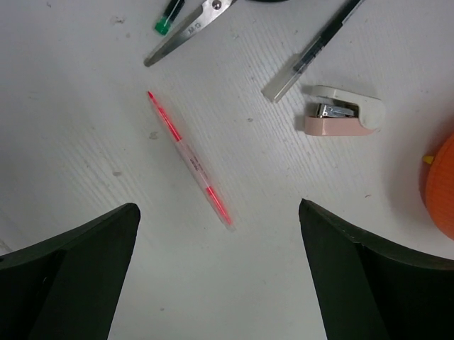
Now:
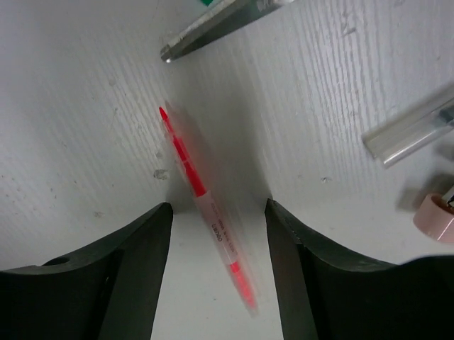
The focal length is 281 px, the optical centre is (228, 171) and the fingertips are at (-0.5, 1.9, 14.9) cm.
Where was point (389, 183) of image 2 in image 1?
[285, 115]
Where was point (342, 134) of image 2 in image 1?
[250, 91]
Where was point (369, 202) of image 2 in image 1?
[278, 129]
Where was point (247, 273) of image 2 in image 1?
[220, 196]
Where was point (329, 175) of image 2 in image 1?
[250, 116]
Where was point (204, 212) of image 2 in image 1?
[183, 151]
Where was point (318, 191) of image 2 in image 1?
[247, 128]
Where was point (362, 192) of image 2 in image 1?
[272, 123]
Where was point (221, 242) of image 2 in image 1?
[198, 171]
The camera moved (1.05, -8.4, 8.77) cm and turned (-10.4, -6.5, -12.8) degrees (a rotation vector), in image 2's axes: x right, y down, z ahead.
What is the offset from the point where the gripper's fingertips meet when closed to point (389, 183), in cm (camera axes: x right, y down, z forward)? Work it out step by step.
In image 1: (285, 115)
Lens distortion: small
Without the rotation = (285, 115) rotated by (10.4, 6.5, 12.8) degrees = (341, 76)
Disparity in y = 76 - 183 = -107 px
Pixels from centre = 76 - 171 = -95 px
Depth = (focal length * move down - pixels from centre * move ahead) / disparity = (281 * (-8.4) - (-95) * 8.77) / (-107) = (-2360.4 - (-833.15)) / (-107) = -1527.25 / (-107) = 14.3 cm
Right of the camera = (x - centre x) * depth / focal length = (389 - 228) * 14.3 / 281 = 8.2 cm
Down from the camera = (y - centre y) * depth / focal length = (183 - 171) * 14.3 / 281 = 0.6 cm
From the fingertips = (right, down, depth) - fingertips = (8.2, 0.6, 14.3) - (-0.5, 1.9, 14.9) = (8.7, -1.3, -0.6) cm
Would the fingertips close on that exact spot? no
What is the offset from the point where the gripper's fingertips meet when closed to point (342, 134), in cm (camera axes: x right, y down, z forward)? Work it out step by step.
In image 1: (250, 91)
Lens distortion: small
Without the rotation = (250, 91) rotated by (10.4, 6.5, 12.8) degrees = (310, 42)
Disparity in y = 42 - 134 = -92 px
Pixels from centre = 42 - 171 = -129 px
Depth = (focal length * move down - pixels from centre * move ahead) / disparity = (281 * (-8.4) - (-129) * 8.77) / (-92) = (-2360.4 - (-1131.33)) / (-92) = -1229.07 / (-92) = 13.4 cm
Right of the camera = (x - centre x) * depth / focal length = (342 - 228) * 13.4 / 281 = 5.4 cm
Down from the camera = (y - centre y) * depth / focal length = (134 - 171) * 13.4 / 281 = -1.8 cm
From the fingertips = (right, down, depth) - fingertips = (5.4, -1.8, 13.4) - (-0.5, 1.9, 14.9) = (5.9, -3.7, -1.5) cm
Would the fingertips close on that exact spot? no
